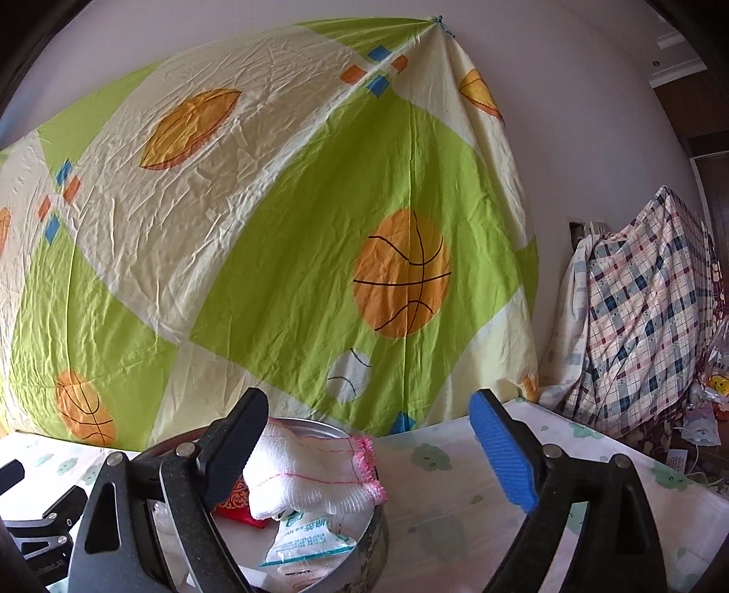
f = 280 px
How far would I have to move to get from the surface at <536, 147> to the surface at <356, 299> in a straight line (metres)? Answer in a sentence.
I get 0.473 metres.
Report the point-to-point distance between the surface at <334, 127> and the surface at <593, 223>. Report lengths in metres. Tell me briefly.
approx 0.575 metres
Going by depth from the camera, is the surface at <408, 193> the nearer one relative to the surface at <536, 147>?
Yes
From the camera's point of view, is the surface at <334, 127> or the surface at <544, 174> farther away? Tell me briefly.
The surface at <544, 174>.
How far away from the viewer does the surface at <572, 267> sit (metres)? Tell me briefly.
Approximately 0.398 metres.
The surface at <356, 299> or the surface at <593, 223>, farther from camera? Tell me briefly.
Looks like the surface at <593, 223>.
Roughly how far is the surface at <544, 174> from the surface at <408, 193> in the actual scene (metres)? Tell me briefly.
About 0.320 metres.
